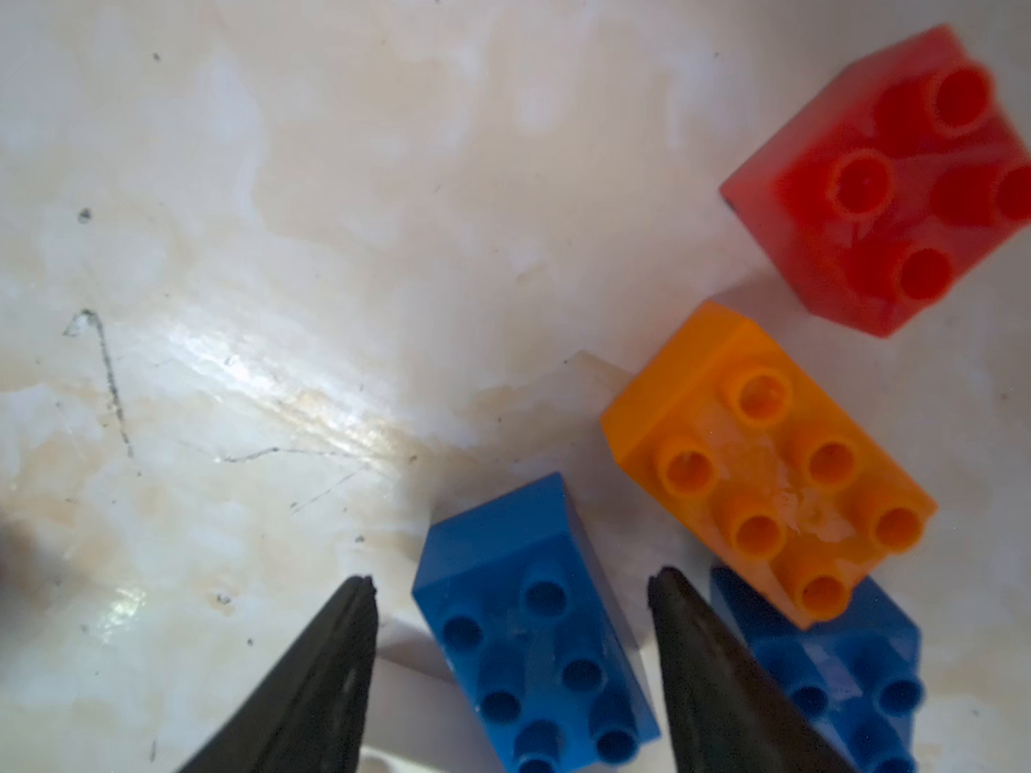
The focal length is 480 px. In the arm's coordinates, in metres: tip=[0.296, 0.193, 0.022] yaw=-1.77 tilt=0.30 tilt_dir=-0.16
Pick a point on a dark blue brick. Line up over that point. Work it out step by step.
Dark blue brick: at (535, 626)
Spot straight below the gripper: (518, 606)
Error right in the image ≈ 0.004 m
Error up in the image ≈ 0.002 m
Image right, in the arm's axes = (cos(yaw), sin(yaw)) = (cos(-1.77), sin(-1.77)) = (-0.198, -0.980)
Image up, in the arm's axes = (-sin(yaw), cos(yaw)) = (0.980, -0.198)
Move = error right × image right + error up × image up = 0.004 × (-0.198, -0.980) + 0.002 × (0.980, -0.198) = (0.001, -0.004) m
Target = tip + move = (0.296, 0.193) + (0.001, -0.004) = (0.297, 0.189) m
Length of the move = √(0.001² + (-0.004)²) = 0.004 m
Lined up to begin with (within 0.02 m)? 0.004 < 0.02, so yes
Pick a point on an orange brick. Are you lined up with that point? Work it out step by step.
Orange brick: at (772, 465)
Spot straight below the gripper: (518, 606)
Error right in the image ≈ 0.044 m
Error up in the image ≈ 0.031 m
Image right, in the arm's axes = (cos(yaw), sin(yaw)) = (cos(-1.77), sin(-1.77)) = (-0.198, -0.980)
Image up, in the arm's axes = (-sin(yaw), cos(yaw)) = (0.980, -0.198)
Move = error right × image right + error up × image up = 0.044 × (-0.198, -0.980) + 0.031 × (0.980, -0.198) = (0.022, -0.049) m
Target = tip + move = (0.296, 0.193) + (0.022, -0.049) = (0.318, 0.144) m
Length of the move = √(0.022² + (-0.049)²) = 0.054 m
Lined up (within 0.02 m)? 0.054 ≥ 0.02, so no
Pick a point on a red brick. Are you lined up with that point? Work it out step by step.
Red brick: at (882, 190)
Spot straight below the gripper: (518, 606)
Error right in the image ≈ 0.053 m
Error up in the image ≈ 0.073 m
Image right, in the arm's axes = (cos(yaw), sin(yaw)) = (cos(-1.77), sin(-1.77)) = (-0.198, -0.980)
Image up, in the arm's axes = (-sin(yaw), cos(yaw)) = (0.980, -0.198)
Move = error right × image right + error up × image up = 0.053 × (-0.198, -0.980) + 0.073 × (0.980, -0.198) = (0.061, -0.066) m
Target = tip + move = (0.296, 0.193) + (0.061, -0.066) = (0.357, 0.127) m
Length of the move = √(0.061² + (-0.066)²) = 0.090 m
Lined up (within 0.02 m)? 0.090 ≥ 0.02, so no
